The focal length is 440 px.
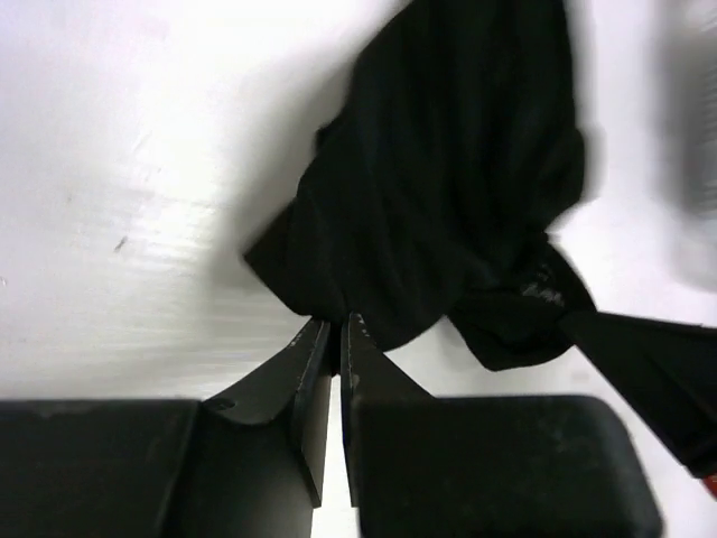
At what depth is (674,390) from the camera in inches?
7.81

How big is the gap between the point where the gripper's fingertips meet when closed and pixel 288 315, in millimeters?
53

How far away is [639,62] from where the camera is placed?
392 mm

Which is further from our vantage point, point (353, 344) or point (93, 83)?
point (93, 83)

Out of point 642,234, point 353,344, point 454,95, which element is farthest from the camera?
point 642,234

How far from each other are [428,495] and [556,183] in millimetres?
248

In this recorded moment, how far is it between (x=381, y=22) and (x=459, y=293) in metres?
0.15

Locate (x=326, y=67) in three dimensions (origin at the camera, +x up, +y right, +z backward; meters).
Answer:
(0.100, -0.011, -0.210)

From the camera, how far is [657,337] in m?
0.21

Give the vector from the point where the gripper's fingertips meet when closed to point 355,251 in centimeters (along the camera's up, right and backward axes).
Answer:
(2.8, 0.7, -5.3)

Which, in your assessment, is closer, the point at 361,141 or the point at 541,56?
the point at 361,141

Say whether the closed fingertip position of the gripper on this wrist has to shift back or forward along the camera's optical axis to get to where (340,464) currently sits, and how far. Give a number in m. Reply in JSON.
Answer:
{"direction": "back", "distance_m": 0.097}

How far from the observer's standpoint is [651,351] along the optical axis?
0.674 ft

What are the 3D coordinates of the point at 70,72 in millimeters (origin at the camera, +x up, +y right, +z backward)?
(71, -98, -152)

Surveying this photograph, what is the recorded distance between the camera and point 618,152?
0.37 m

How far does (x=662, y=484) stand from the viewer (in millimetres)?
416

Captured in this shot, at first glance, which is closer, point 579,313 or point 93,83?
point 93,83

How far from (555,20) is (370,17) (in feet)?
0.33

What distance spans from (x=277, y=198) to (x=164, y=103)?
0.06m

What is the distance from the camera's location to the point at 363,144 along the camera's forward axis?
200 millimetres

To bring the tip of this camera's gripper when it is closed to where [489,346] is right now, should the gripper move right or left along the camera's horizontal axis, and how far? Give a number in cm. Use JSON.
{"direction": "right", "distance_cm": 8.1}

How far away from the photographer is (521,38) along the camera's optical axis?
9.03 inches

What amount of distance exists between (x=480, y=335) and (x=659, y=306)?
283 mm

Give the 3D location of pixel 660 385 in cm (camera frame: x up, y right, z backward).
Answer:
(-5.1, 14.5, -20.2)

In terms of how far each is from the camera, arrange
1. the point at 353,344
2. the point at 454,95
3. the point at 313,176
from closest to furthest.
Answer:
the point at 353,344 → the point at 313,176 → the point at 454,95

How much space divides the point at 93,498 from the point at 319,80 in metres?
0.21

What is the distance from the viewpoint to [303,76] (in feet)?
0.66
